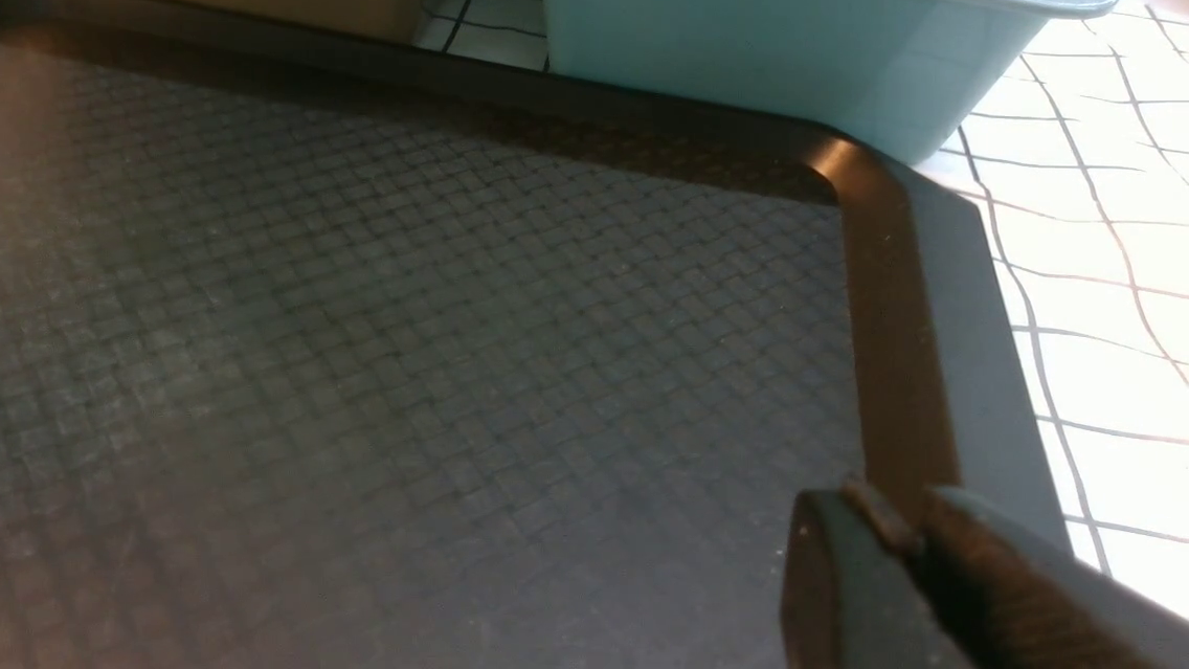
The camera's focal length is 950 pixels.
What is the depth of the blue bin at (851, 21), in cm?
32.9
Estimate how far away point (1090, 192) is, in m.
0.36
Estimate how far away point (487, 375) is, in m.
0.27
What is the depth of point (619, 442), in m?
0.25
